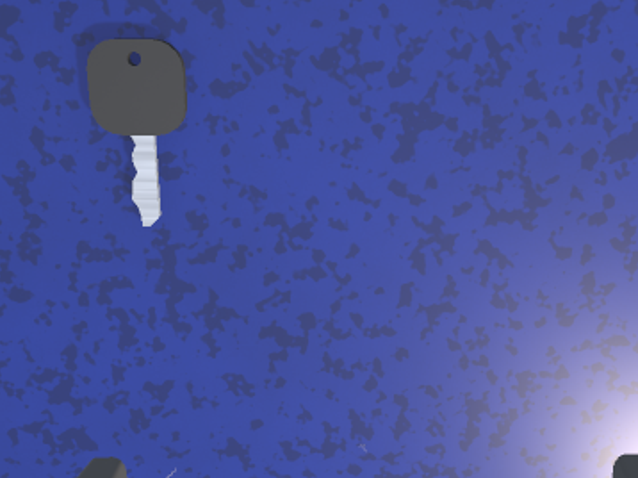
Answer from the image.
Let me know the depth of the key at (139, 104). Use millimetres. Number only.
Answer:
219
Depth estimate for the spot at (89, 268), please. Use millimetres. Number only.
Answer:
239
Say how far the spot at (89, 268) is from the key at (139, 104). Use millimetres. Number only.
Answer:
56
distance from camera to the spot at (13, 74) in millimetres? Number only.
Answer:
221
What's the distance from my viewpoint to the spot at (0, 9) in millimetres? Number only.
Answer:
216
